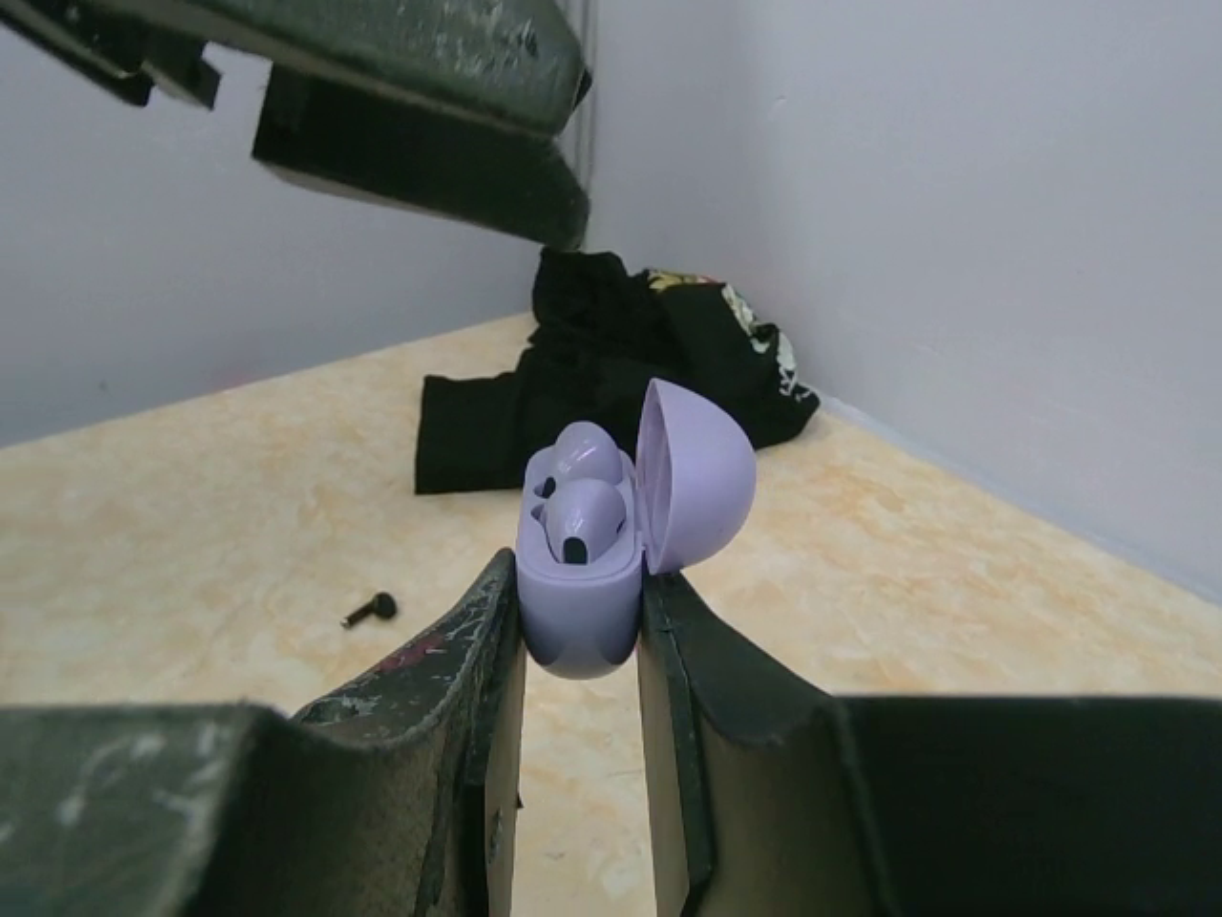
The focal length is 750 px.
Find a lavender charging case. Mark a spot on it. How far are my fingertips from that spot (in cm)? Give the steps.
Where the fingertips would meet: pixel (592, 566), depth ≈ 14.9 cm
Lavender charging case: pixel (621, 520), depth ≈ 12.3 cm
Forward = object depth − fingertip depth = 12.3 − 14.9 = -2.6 cm
Right of the fingertips ≈ 0.5 cm
Down from the fingertips ≈ -1.1 cm
Total distance = √(forward² + right² + down²) = √((-2.6)² + 0.5² + (-1.1)²) = 2.9 cm
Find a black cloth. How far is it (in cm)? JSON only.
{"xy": [613, 329], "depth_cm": 73.4}
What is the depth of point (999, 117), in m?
0.538
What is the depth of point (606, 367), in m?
0.614
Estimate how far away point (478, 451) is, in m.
0.579
